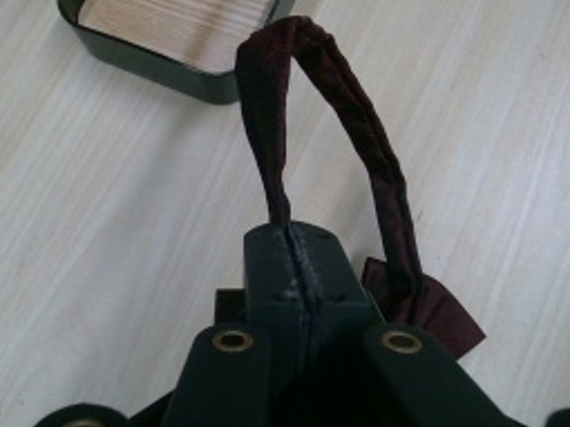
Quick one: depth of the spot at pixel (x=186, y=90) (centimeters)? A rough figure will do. 24 centimeters
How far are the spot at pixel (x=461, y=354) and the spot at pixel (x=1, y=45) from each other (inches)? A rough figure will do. 11 inches
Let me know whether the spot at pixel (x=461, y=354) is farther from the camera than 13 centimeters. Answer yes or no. Yes
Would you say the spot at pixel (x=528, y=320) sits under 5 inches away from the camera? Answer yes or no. No
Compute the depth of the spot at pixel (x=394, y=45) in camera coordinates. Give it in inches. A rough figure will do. 10 inches
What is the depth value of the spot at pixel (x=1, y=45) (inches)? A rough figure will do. 10 inches
